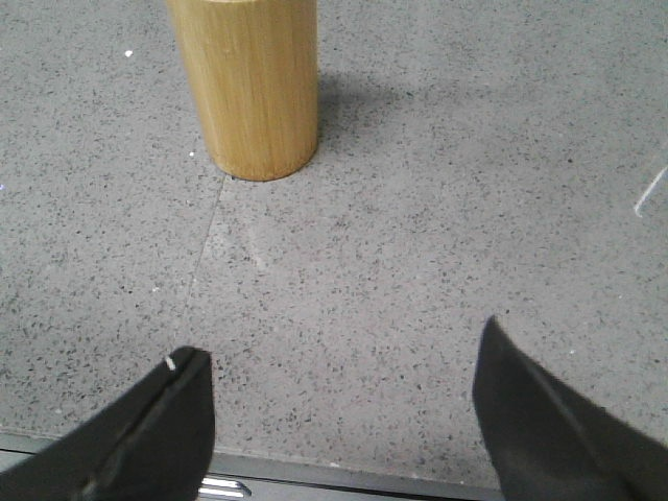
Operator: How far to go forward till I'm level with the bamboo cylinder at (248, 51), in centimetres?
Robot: It's 18.6 centimetres.
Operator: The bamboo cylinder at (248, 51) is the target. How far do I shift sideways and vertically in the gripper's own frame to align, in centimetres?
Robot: Move 4.7 centimetres left and 6.8 centimetres up.
